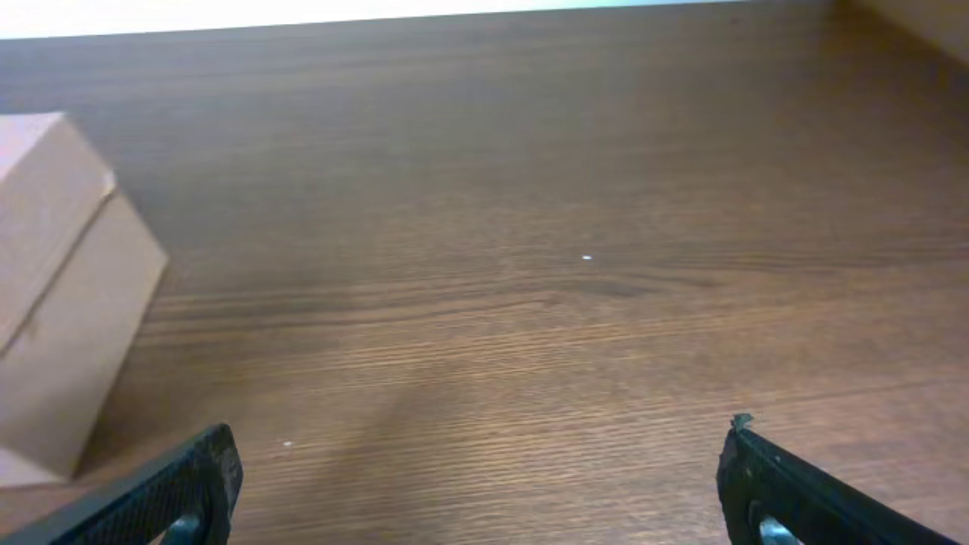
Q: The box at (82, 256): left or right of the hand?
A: For the box at (82, 256), it's left.
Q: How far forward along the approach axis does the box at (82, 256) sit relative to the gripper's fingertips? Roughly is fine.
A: Around 14 cm forward.
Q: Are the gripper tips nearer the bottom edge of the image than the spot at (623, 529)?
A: No.
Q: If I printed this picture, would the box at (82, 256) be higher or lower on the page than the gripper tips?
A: In the picture, the box at (82, 256) appears higher than the gripper tips.
